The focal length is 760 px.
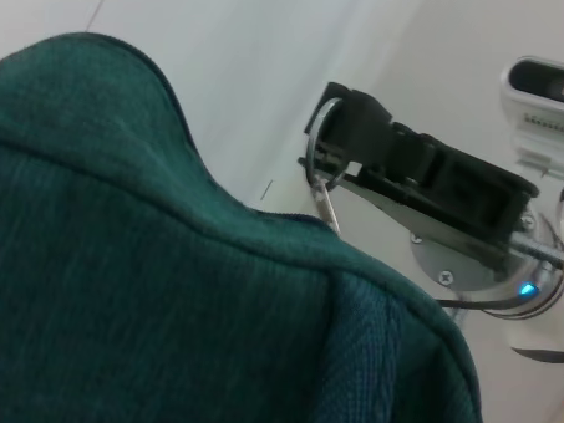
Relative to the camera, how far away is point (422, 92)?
5.250ft

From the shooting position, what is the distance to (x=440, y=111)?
160.6 centimetres

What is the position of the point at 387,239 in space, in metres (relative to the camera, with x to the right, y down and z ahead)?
(0.222, 0.059, 1.616)

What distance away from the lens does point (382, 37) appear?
1.429 m

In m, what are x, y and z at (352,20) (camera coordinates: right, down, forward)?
(0.113, -0.306, 1.213)

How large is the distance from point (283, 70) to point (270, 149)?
196 millimetres

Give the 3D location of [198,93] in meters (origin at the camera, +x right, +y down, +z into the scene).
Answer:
(-0.096, -0.136, 0.868)

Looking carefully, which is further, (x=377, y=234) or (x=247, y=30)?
(x=377, y=234)

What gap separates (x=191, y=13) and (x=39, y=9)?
0.726ft

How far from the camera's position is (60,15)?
22.36 inches

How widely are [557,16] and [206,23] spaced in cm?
103.9

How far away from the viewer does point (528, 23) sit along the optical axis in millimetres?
1580

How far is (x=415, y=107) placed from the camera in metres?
1.604

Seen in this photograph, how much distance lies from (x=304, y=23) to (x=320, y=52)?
138 mm

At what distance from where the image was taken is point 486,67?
5.236 feet

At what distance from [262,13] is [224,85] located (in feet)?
0.318

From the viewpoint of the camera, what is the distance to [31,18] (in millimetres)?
542

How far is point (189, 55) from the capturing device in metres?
0.792

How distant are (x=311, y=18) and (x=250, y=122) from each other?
168 mm
